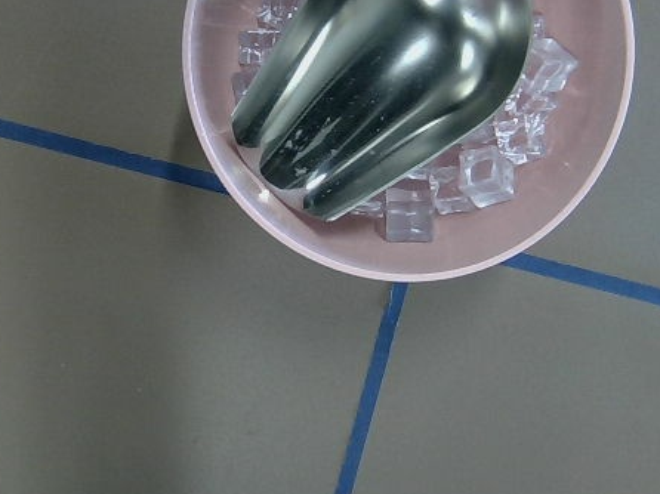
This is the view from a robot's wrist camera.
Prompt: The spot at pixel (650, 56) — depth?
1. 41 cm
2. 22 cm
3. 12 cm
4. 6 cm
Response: 1

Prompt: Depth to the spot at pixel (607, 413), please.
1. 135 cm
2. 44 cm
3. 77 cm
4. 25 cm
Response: 2

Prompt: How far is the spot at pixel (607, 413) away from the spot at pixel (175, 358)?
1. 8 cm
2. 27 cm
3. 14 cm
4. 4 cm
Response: 2

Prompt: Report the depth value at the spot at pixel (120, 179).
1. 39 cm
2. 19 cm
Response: 1

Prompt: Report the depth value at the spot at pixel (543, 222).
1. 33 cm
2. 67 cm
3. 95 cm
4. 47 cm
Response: 1

